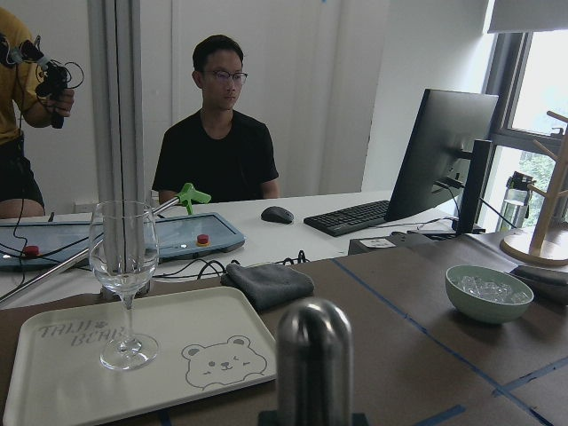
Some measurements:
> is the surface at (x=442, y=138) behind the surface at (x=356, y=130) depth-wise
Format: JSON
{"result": false}
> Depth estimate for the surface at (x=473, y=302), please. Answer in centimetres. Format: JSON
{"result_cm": 63.9}
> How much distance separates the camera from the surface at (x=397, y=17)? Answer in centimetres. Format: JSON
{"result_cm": 218.4}
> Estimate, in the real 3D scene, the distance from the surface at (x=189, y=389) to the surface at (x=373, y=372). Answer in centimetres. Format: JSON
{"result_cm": 23.1}
